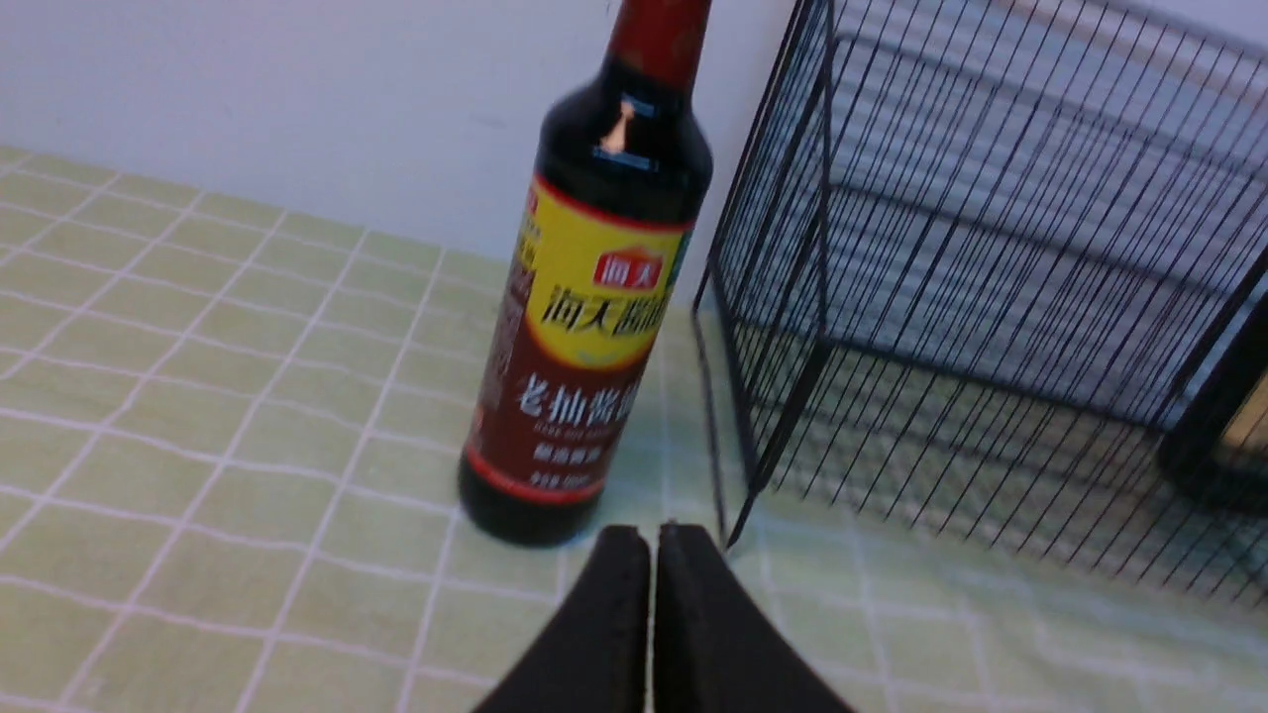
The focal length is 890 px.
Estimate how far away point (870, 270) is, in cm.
59.5
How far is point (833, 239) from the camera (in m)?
0.580
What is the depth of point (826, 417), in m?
0.542
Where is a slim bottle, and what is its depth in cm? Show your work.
Location: (589, 296)
Endpoints: (516, 247), (674, 285)
Size in pixels = sqrt((674 - 516)**2 + (285 - 247)**2) = 163 px
Actual size ~ 5.8 cm
Distance from the camera = focal length * actual size / size in pixels = 890 * 5.8 / 163 = 31.7 cm
